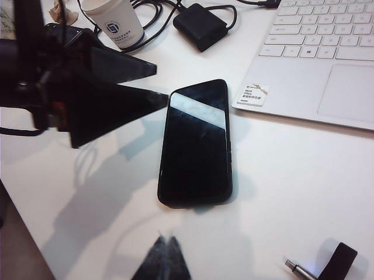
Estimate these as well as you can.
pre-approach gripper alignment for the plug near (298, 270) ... Right: 9.0 centimetres; down: 11.1 centimetres.
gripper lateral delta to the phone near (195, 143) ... Right: 1.1 centimetres.
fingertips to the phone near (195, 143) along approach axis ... 19.2 centimetres.
